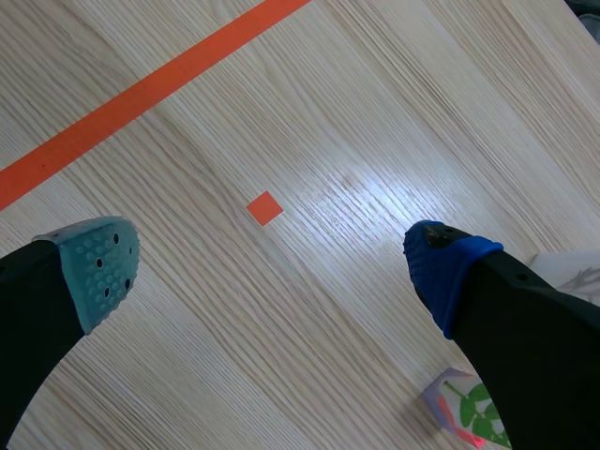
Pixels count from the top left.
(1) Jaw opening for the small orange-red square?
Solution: 2.0 centimetres
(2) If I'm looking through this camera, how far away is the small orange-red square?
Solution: 26.8 centimetres
